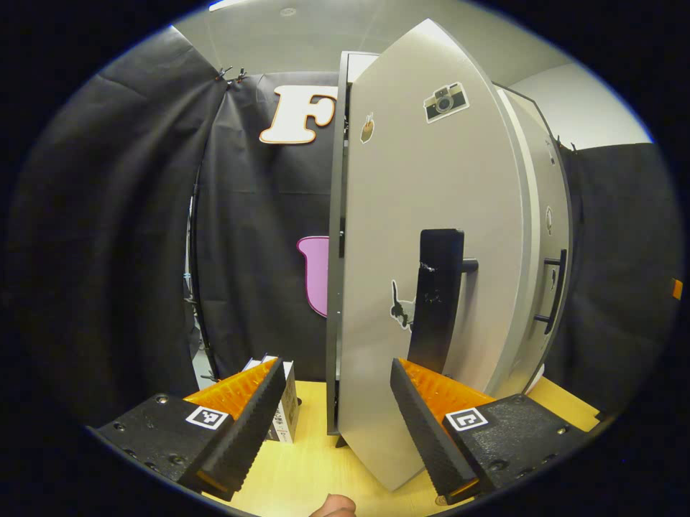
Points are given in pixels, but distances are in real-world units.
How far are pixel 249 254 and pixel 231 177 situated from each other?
0.929ft

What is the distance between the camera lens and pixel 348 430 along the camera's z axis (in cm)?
31.6

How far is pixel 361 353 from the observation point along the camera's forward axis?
0.277 meters

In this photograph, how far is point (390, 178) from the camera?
21.7cm

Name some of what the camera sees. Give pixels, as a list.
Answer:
- wooden table [306, 467]

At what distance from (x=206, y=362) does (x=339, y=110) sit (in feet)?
2.989

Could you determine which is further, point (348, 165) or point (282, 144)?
point (282, 144)

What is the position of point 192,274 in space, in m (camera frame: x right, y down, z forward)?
(-0.468, 0.055, 0.593)

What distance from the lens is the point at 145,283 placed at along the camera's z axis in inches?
17.18

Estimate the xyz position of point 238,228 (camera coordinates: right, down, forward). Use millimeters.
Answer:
(-319, -102, 632)

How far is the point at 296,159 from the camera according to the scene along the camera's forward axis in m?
0.623

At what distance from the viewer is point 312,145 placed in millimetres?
621

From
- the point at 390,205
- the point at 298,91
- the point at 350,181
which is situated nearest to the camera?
the point at 390,205

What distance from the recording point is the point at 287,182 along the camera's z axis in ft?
2.072

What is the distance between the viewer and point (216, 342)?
0.628 m

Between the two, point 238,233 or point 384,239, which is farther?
point 238,233

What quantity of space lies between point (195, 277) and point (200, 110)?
0.623 m

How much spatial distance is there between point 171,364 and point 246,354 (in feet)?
0.889
